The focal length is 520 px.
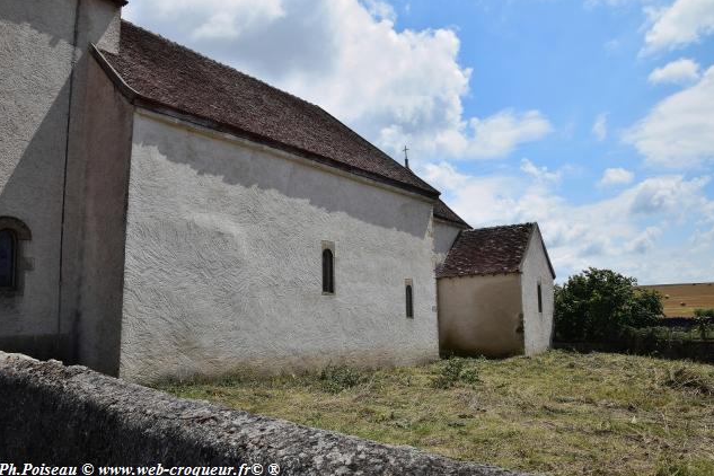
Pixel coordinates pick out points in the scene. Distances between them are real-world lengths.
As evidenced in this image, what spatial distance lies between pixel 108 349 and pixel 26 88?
556 centimetres

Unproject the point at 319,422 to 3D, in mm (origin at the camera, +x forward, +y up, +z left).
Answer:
(7840, -2783, 561)

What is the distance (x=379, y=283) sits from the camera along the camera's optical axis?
53.2 feet

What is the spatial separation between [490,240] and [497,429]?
15.8m

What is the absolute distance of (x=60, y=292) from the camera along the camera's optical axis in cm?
1058

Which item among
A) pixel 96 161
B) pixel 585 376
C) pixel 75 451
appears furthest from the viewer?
pixel 585 376

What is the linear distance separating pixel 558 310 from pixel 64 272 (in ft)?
68.0

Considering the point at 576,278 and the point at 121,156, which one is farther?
the point at 576,278

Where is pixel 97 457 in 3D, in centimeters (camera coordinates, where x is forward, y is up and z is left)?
(312, -132, 156)

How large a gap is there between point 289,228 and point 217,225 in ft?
7.34

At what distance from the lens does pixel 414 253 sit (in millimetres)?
17983

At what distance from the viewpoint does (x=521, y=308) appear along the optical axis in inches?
780

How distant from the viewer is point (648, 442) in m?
7.01

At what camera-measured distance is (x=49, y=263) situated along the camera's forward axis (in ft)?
34.3

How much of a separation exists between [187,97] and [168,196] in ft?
9.08

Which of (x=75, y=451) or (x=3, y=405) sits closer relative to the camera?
(x=75, y=451)

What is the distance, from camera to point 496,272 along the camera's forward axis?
66.9ft

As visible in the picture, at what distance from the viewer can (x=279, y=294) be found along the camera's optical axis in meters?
12.9

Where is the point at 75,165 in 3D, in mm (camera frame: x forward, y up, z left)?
(11146, 1562, 6050)

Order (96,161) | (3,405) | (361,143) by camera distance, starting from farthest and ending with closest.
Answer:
(361,143)
(96,161)
(3,405)

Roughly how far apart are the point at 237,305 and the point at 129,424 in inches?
354

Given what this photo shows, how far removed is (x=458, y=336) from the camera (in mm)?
21062

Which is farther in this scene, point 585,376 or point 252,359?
point 585,376
